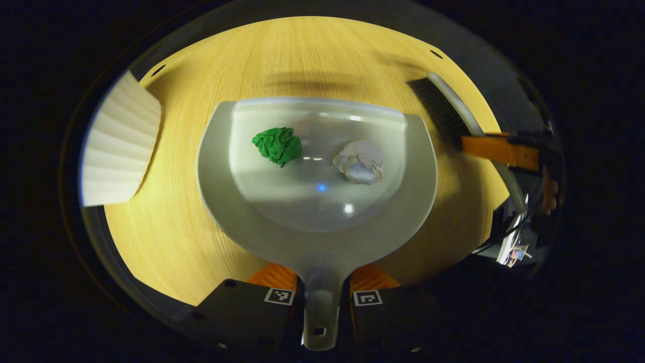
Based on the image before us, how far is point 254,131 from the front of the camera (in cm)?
15.8

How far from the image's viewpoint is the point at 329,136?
16.6 centimetres

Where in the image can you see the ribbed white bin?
(118, 146)

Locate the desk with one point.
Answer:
(302, 55)

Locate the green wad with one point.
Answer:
[277,145]

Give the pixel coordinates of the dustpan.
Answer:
[317, 237]

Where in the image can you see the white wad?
[360, 162]
